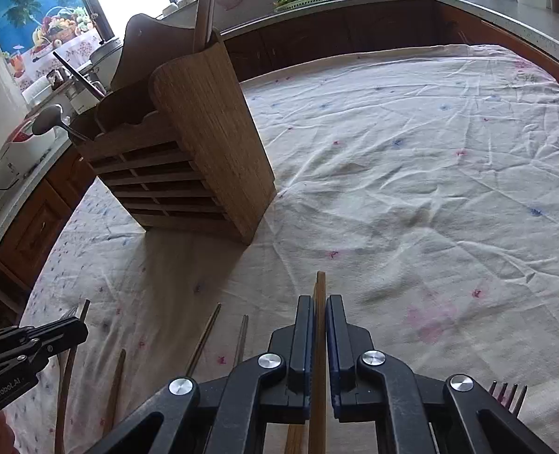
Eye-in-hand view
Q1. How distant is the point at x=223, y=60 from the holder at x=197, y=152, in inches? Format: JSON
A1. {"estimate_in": 2.6}

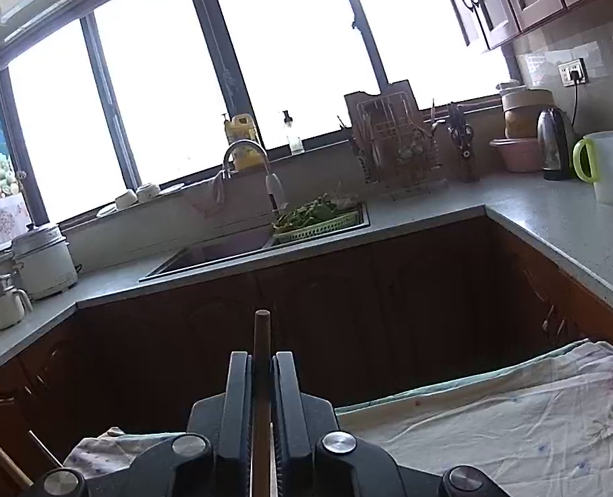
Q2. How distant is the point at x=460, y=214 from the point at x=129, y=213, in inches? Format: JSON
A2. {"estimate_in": 57.7}

